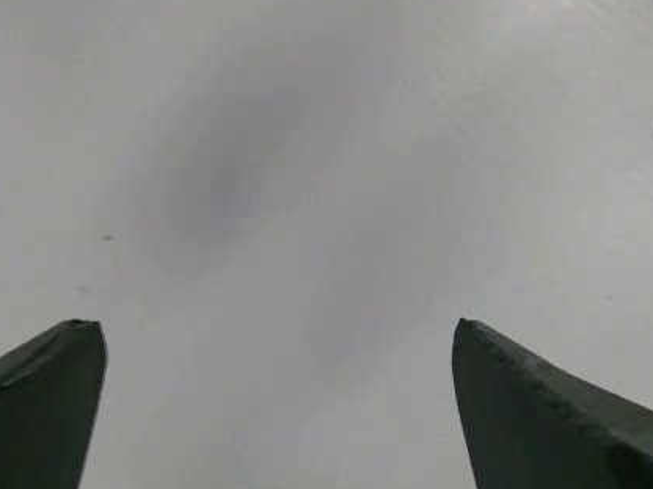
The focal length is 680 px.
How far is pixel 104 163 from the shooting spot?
327 mm

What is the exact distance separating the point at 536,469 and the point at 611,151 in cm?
21.2

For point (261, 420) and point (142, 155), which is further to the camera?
point (261, 420)

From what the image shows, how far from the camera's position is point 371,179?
1.002ft

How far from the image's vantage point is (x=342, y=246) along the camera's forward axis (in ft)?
1.049

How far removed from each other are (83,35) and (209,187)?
90mm

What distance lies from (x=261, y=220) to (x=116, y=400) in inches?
5.78

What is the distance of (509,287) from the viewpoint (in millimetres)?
312

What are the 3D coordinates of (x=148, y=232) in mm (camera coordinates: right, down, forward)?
(-90, -6, 337)

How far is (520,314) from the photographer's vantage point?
316 millimetres

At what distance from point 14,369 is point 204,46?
0.721ft

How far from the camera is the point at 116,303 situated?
357mm

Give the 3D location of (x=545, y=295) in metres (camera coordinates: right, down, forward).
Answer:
(0.097, 0.023, 0.310)

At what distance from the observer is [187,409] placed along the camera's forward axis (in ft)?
1.227

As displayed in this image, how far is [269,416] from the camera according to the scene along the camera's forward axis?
0.365 m

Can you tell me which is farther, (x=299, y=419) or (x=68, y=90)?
(x=299, y=419)

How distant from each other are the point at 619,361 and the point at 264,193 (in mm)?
178

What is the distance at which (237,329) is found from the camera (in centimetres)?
34.8

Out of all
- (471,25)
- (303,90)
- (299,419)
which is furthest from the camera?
(299,419)

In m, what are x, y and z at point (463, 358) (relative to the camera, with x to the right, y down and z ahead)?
(0.028, 0.023, 0.140)

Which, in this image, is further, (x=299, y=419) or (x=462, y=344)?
(x=299, y=419)

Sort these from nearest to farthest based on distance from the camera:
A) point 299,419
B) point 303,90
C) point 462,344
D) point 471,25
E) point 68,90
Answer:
point 462,344 < point 471,25 < point 303,90 < point 68,90 < point 299,419

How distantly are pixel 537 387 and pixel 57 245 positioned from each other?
11.97 inches
